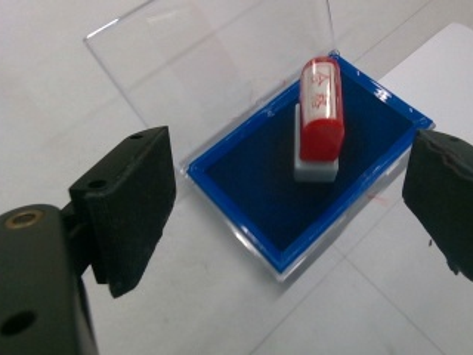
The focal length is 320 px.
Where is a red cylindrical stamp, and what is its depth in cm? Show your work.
Position in the image: (322, 130)
Endpoints: (321, 160), (323, 57)
Apparent size = sqrt((323 - 321)**2 + (160 - 57)**2) = 103 px
Physical size ~ 5.0 cm
Depth = focal length * physical size / apparent size = 320 * 5.0 / 103 = 15.5 cm
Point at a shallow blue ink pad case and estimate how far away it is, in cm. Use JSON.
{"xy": [226, 89], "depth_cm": 23.4}
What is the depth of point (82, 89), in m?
0.24
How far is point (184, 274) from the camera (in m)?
0.18
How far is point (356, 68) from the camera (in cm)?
21.9
